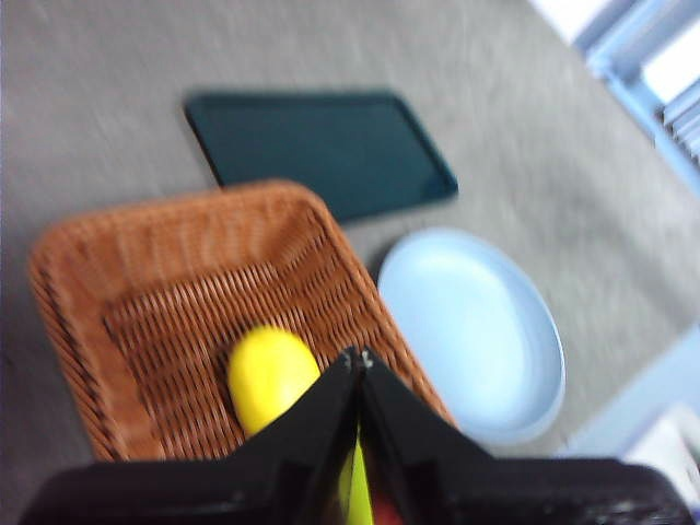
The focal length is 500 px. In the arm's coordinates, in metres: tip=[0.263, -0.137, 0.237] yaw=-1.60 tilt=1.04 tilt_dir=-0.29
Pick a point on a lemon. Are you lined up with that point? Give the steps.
Lemon: at (271, 377)
Where the gripper would land, going straight down: (203, 510)
Error right in the image ~ 0.017 m
Error up in the image ~ 0.062 m
Image right, in the arm's axes = (cos(yaw), sin(yaw)) = (cos(-1.60), sin(-1.60)) = (-0.029, -1.000)
Image up, in the arm's axes = (-sin(yaw), cos(yaw)) = (1.000, -0.029)
Move = error right * image right + error up * image up = 0.017 * (-0.029, -1.000) + 0.062 * (1.000, -0.029) = (0.062, -0.019) m
New position = tip + move = (0.263, -0.137) + (0.062, -0.019) = (0.325, -0.156) m
Distance to move = sqrt(0.062**2 + (-0.019)**2) = 0.065 m
Lined up (within 0.02 m)? 0.065 >= 0.02, so no
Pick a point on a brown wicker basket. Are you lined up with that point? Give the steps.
Brown wicker basket: at (220, 289)
Where the gripper would land, going straight down: (203, 510)
Error right in the image ~ -0.017 m (as if seen from straight overhead; perspective puts the point's pixel right of the landing spot)
Error up in the image ~ 0.143 m
Image right, in the arm's axes = (cos(yaw), sin(yaw)) = (cos(-1.60), sin(-1.60)) = (-0.029, -1.000)
Image up, in the arm's axes = (-sin(yaw), cos(yaw)) = (1.000, -0.029)
Move = error right * image right + error up * image up = -0.017 * (-0.029, -1.000) + 0.143 * (1.000, -0.029) = (0.143, 0.013) m
New position = tip + move = (0.263, -0.137) + (0.143, 0.013) = (0.406, -0.124) m
Distance to move = sqrt(0.143**2 + 0.013**2) = 0.144 m
Lined up (within 0.02 m)? 0.144 >= 0.02, so no
